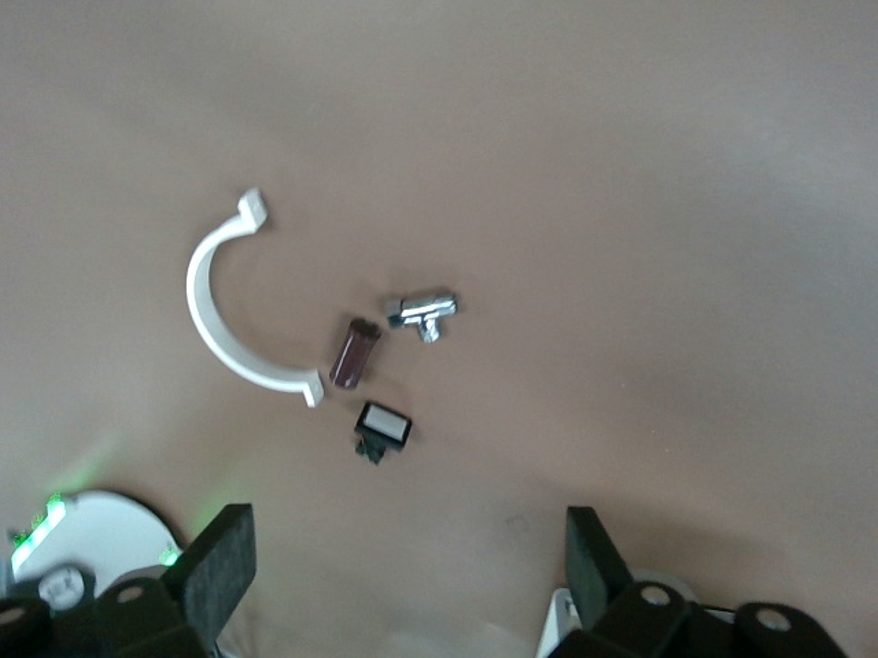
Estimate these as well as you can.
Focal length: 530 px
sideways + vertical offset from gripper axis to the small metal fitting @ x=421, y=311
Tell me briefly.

You'd move 0.008 meters left and 0.057 meters up.

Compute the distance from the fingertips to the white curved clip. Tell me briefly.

0.361 meters from the fingertips.

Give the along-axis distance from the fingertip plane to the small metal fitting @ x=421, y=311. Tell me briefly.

Roughly 0.283 meters.

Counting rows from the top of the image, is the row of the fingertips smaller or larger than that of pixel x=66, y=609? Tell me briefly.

The row number is smaller for the fingertips.

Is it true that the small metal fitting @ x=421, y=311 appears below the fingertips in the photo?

No.

